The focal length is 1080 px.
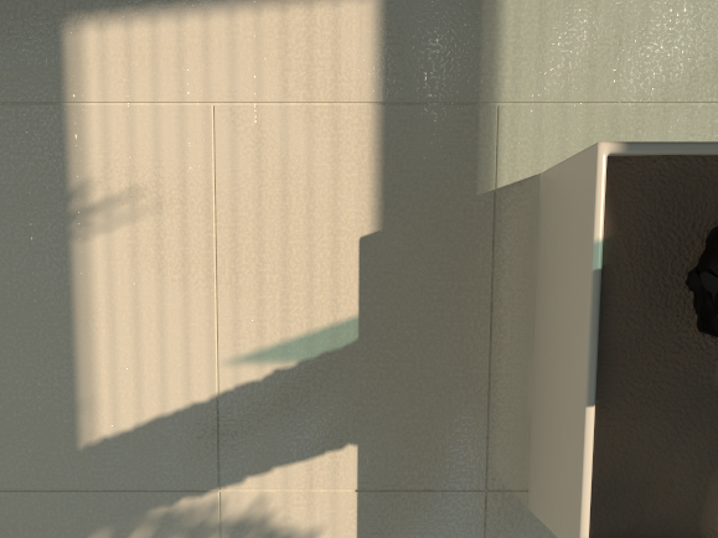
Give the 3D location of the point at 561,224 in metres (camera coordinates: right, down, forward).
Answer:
(0.54, -0.11, 2.99)

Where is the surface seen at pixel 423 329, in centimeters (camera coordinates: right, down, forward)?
(19, 18, 328)

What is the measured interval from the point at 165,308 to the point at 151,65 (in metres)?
0.69

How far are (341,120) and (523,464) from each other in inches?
45.3

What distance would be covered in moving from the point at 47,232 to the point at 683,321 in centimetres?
181

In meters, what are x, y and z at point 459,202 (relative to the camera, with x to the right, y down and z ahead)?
(0.29, -0.19, 3.29)

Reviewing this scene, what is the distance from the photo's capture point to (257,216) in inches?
129

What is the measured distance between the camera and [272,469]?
3.25 metres

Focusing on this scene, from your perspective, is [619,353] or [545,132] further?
[545,132]

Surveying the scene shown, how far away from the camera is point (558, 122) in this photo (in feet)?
10.8

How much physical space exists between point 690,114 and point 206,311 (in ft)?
4.96

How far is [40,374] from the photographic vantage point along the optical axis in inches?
127

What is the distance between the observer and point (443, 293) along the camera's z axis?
3.28 meters

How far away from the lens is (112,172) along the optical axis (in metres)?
3.25

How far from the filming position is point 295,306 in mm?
3263

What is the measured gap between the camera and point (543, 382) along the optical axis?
3.12 meters

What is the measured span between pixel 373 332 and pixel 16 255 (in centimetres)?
108

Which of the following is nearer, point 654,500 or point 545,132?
point 654,500

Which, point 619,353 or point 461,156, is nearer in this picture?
point 619,353

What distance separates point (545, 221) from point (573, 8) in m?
0.61

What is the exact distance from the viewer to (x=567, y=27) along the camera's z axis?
3.31m
